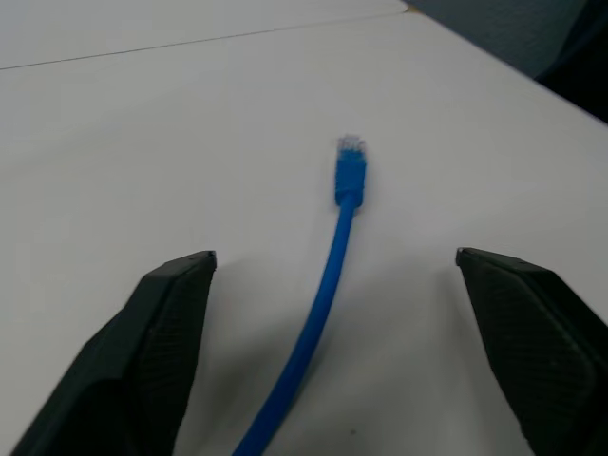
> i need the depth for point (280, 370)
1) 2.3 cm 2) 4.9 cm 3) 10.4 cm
3
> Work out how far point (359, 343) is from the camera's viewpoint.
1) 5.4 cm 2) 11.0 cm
2
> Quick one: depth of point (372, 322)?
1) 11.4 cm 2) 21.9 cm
1
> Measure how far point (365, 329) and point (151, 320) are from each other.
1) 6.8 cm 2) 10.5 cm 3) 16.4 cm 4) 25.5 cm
1
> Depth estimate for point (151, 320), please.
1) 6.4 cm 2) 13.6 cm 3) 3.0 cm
1
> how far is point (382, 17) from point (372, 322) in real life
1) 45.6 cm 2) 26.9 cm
2
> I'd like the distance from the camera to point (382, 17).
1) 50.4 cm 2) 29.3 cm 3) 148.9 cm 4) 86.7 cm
2
